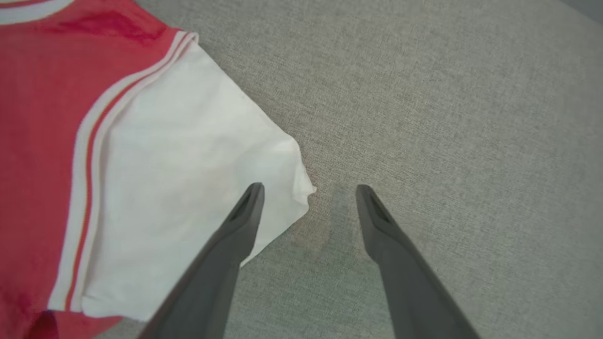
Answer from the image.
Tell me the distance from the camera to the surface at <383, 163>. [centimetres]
Estimated at 14.3 cm.
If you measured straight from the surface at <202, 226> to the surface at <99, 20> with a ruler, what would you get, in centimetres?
That's roughly 13.2 cm.
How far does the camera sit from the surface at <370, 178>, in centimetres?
It's 14.2 cm away.
